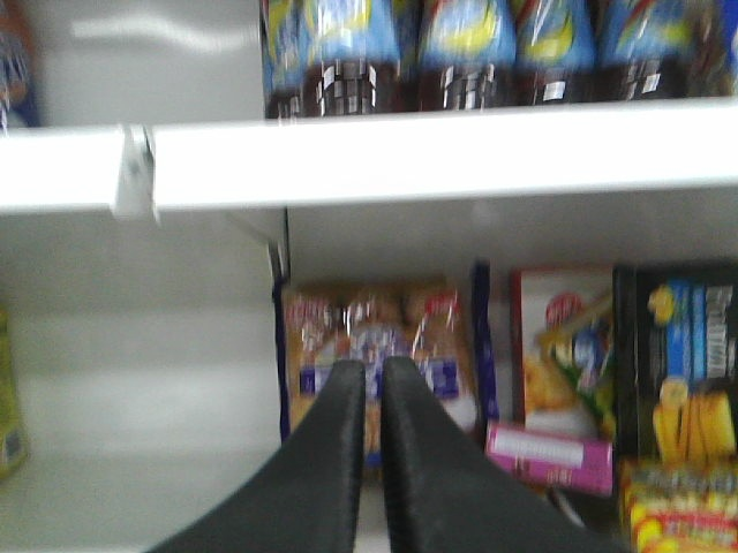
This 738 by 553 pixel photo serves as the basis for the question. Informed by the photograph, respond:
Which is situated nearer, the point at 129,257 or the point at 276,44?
the point at 276,44

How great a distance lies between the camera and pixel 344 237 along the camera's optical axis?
57.0 centimetres

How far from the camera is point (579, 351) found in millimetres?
494

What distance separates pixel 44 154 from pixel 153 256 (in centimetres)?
38.0

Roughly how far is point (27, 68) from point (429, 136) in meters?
0.497

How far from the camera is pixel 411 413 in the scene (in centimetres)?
9.2

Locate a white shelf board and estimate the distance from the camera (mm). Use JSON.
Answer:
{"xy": [461, 156], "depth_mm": 202}

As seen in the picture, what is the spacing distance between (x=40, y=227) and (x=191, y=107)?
0.193 metres

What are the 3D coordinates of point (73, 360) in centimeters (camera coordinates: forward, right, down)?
(59.2, -30.5, 10.6)

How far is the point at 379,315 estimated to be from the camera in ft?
1.696

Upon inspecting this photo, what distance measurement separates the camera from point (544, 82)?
33.6cm

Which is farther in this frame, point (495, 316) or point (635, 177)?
point (495, 316)

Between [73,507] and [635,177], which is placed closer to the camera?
[635,177]

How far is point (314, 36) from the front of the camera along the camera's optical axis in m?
0.335

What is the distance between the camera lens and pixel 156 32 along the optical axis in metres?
0.572

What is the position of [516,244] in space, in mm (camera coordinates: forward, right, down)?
(572, 147, -13)

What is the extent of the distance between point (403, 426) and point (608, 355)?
1.489 feet

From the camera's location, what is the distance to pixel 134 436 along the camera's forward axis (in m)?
0.606
